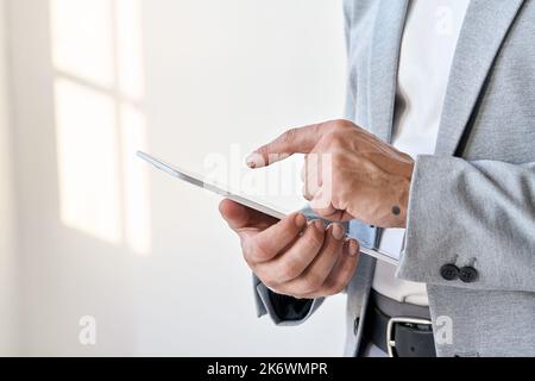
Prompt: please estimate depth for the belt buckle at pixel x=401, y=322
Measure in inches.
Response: 32.4in

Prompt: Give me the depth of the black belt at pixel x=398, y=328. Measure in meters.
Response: 0.821m

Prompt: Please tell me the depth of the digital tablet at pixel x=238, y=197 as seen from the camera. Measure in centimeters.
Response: 71.8cm

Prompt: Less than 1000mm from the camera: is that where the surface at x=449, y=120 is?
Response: yes

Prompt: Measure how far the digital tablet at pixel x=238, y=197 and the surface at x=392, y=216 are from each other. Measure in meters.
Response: 0.122m

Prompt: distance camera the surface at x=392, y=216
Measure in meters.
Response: 0.711m

